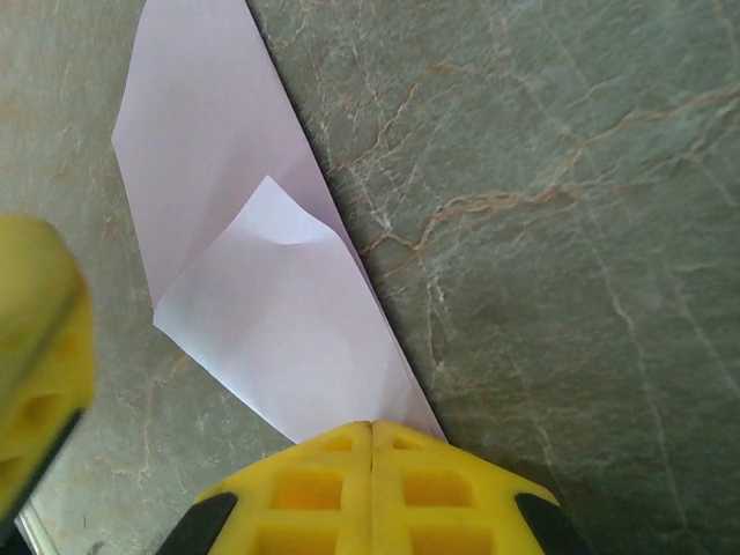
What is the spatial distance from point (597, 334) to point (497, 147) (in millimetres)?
34

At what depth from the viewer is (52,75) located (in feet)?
0.999

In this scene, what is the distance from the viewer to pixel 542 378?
0.072 metres

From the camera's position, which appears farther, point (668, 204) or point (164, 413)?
point (164, 413)

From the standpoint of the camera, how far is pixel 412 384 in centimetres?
9.0

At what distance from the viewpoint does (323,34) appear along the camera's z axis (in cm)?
10.6

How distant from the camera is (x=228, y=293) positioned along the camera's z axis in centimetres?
12.9

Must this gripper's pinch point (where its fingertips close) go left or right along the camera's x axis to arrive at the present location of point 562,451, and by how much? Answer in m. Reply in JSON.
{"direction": "right", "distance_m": 0.029}

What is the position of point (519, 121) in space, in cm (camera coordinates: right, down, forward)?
(2.4, -2.5, 7.3)

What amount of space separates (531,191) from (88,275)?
26.5cm

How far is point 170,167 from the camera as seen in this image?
6.65 inches

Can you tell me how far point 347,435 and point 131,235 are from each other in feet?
0.549

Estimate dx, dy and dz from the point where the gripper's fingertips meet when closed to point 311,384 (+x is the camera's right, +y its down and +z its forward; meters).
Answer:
(-0.015, -0.009, 0.013)

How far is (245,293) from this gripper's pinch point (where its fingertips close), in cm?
5.5

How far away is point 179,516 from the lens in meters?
0.178

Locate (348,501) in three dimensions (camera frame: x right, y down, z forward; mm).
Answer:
(-4, 32, 63)

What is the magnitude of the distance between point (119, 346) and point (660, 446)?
232 millimetres

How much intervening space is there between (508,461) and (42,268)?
0.271 feet

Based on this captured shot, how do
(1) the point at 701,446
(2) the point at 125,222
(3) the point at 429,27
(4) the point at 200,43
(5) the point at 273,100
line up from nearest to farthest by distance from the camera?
(1) the point at 701,446 → (3) the point at 429,27 → (5) the point at 273,100 → (4) the point at 200,43 → (2) the point at 125,222

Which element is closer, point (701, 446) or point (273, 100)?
point (701, 446)

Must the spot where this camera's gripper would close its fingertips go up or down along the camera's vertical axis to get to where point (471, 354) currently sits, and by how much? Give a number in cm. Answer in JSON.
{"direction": "up", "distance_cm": 2.1}

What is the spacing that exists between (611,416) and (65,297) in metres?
0.087

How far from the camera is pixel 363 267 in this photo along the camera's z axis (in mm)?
99

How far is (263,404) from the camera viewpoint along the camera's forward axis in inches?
4.81

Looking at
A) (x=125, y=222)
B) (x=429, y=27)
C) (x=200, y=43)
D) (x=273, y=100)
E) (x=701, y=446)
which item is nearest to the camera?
(x=701, y=446)

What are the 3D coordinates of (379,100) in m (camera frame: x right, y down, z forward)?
(0.001, -0.036, 0.094)
